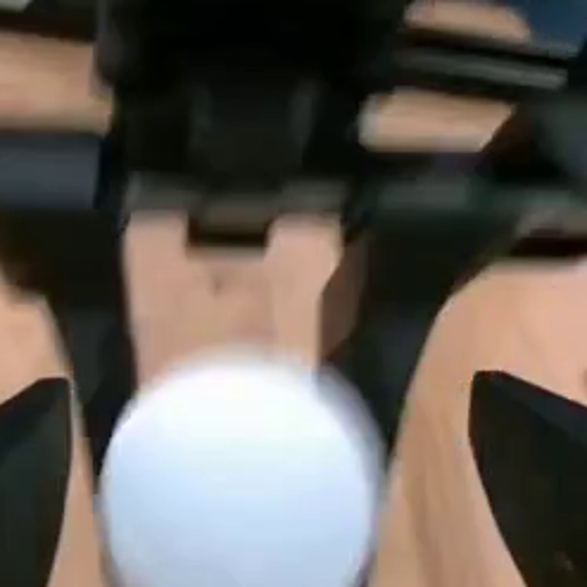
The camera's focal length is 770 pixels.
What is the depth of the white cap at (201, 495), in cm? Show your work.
Physical size ≈ 3.5 cm
Opposite edges: (103, 473), (375, 534)
Size in the image = √((375 - 103)² + (534 - 473)²) = 279 px
Distance = focal length × physical size / size in the image = 770 × 3.5 / 279 = 9.7 cm
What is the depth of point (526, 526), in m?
0.092
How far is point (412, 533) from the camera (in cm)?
27.0
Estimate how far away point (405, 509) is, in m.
0.277
